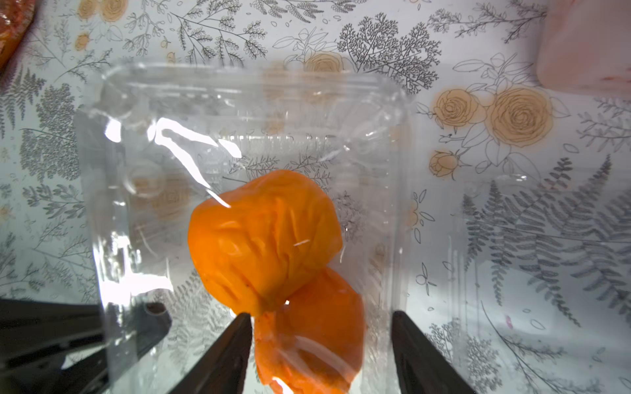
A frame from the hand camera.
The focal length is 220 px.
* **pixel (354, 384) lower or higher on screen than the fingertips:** Lower.
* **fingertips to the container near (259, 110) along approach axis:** 147 mm.
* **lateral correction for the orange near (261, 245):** Left.
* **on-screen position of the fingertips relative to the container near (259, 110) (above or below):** Below.
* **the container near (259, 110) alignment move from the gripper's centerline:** 54 mm left; 66 mm up.
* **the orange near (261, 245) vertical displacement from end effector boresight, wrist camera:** 19 mm up.
